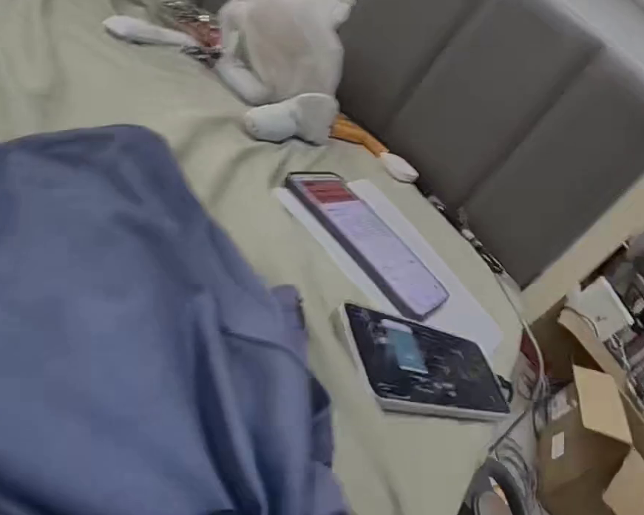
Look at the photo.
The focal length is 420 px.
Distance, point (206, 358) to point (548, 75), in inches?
about 22.3 in
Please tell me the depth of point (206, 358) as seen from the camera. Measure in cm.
about 13.7 cm
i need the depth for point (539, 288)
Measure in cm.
about 54.7 cm
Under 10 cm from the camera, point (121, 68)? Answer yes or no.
no
